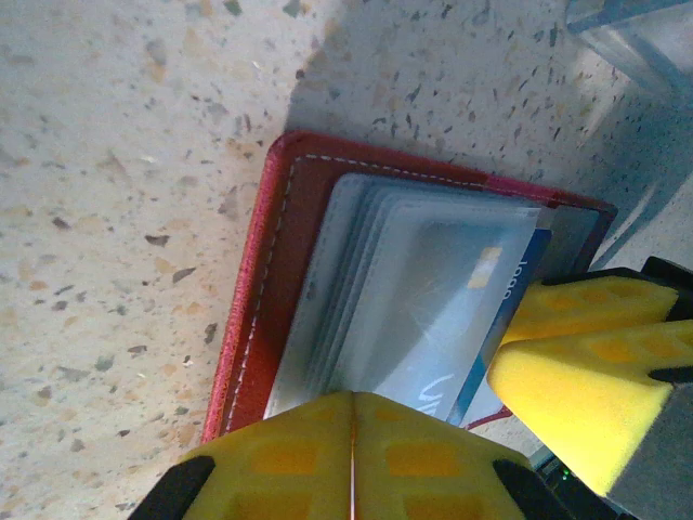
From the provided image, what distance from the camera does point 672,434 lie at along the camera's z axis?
100mm

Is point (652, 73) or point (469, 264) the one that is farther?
point (652, 73)

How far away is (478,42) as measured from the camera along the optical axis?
0.081 metres

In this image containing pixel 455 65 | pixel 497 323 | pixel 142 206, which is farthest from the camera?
pixel 497 323

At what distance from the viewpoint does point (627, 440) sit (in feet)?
0.334

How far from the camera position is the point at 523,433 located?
29.1 cm

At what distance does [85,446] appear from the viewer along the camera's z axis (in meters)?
0.071

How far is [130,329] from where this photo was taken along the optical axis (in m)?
0.065

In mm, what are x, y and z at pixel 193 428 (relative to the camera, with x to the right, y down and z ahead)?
(-31, 34, 85)

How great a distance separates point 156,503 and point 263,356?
29mm

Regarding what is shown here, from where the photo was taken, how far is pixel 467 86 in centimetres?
8.5

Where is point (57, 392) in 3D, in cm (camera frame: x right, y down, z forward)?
(-4.3, 2.0, 6.3)

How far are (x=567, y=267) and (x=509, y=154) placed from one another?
0.251 ft

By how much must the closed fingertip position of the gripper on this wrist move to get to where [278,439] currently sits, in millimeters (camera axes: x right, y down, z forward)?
(-12, -5, -24)

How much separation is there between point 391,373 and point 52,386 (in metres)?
0.067

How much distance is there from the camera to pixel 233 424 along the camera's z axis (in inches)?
3.19

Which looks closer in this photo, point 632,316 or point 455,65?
point 455,65

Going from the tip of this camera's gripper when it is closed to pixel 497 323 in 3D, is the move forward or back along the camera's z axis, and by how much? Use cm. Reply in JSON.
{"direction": "forward", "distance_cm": 3.1}

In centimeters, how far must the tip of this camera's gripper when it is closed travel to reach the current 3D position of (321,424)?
2.1

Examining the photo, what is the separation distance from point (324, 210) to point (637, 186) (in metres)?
0.173

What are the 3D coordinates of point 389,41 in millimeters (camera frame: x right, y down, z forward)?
(7, -36, 69)

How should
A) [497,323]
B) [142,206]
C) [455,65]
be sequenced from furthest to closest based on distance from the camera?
[497,323]
[455,65]
[142,206]

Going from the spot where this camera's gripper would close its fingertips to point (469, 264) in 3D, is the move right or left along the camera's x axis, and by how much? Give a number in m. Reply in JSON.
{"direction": "right", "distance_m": 0.028}

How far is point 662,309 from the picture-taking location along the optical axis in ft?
0.429

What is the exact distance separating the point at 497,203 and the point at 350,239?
41mm

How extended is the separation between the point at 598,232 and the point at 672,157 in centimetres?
7.2
